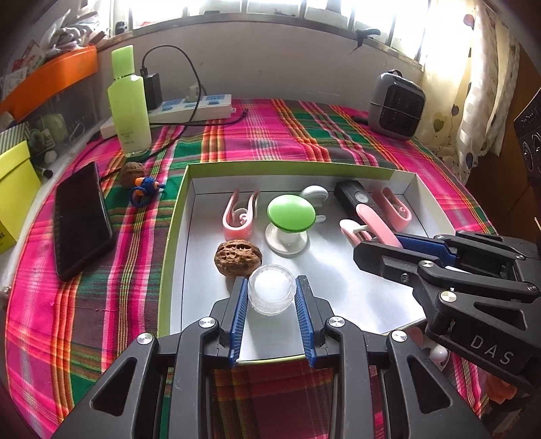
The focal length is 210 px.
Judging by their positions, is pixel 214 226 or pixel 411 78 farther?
pixel 411 78

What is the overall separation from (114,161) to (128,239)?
0.156 m

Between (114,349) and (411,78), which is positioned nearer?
(114,349)

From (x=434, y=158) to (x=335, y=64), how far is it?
1.121 ft

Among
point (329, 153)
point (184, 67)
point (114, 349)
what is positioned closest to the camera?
point (114, 349)

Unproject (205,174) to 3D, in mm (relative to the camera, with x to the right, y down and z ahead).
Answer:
(-56, -47, 167)

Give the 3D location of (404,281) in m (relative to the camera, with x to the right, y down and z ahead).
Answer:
(0.067, 0.026, 0.086)

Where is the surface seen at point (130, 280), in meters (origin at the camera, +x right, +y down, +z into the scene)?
(-0.104, 0.038, 0.127)

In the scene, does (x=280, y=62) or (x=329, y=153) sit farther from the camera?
(x=280, y=62)

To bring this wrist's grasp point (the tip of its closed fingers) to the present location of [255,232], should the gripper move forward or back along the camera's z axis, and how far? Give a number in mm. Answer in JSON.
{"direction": "forward", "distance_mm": 34}

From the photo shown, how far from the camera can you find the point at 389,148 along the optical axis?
31.0 cm

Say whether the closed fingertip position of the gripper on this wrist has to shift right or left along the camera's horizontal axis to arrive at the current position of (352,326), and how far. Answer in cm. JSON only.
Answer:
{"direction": "right", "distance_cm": 3.4}

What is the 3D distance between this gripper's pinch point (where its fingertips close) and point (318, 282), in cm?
3.7

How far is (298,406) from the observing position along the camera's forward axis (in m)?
0.090

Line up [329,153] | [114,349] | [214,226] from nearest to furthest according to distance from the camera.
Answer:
[114,349] → [214,226] → [329,153]

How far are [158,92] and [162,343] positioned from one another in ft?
1.286

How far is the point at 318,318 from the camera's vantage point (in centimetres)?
8.1

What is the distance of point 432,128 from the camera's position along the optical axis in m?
0.470

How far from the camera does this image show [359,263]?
117mm

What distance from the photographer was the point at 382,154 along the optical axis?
288mm

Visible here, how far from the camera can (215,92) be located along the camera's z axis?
1.374ft

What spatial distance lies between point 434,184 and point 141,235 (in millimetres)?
401

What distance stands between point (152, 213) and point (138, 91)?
0.540 ft

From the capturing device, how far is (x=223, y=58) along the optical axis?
1.174 feet

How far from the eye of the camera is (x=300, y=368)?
105mm

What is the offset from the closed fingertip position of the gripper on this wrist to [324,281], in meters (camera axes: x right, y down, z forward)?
(0.039, 0.002, 0.013)
